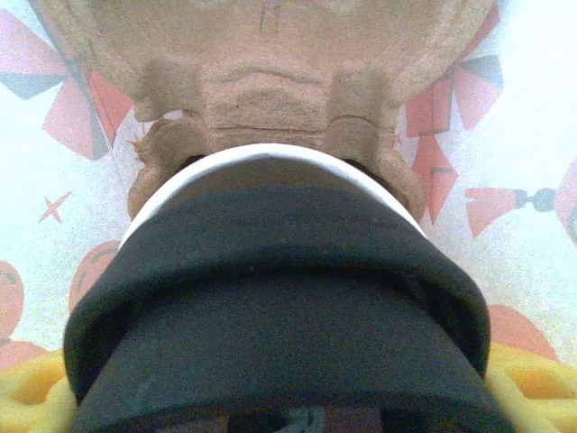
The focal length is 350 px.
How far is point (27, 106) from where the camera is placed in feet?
0.52

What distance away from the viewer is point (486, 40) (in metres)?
0.15

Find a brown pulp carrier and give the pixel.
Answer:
(261, 81)

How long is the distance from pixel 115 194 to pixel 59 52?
2.57 inches

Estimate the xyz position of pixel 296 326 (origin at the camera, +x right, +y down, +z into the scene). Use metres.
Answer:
(0.001, 0.018, 0.056)

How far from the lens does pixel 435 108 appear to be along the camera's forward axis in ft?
0.53

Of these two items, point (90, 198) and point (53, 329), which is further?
point (53, 329)

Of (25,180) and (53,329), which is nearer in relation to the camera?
(25,180)

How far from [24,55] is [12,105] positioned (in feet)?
0.08

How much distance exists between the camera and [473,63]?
6.05 inches

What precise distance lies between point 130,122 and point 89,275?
9.4cm

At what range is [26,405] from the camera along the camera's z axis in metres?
0.06

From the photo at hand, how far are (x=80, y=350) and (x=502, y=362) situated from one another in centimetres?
8.2

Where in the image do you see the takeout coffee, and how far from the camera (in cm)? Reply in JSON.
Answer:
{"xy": [279, 298], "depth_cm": 5.9}

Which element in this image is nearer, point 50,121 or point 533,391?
point 533,391

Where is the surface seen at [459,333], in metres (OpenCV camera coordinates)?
(0.036, 0.026, 0.076)

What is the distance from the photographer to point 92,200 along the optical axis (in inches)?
6.97

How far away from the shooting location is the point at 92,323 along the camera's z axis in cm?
6.1

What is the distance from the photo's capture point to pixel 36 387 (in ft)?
0.21
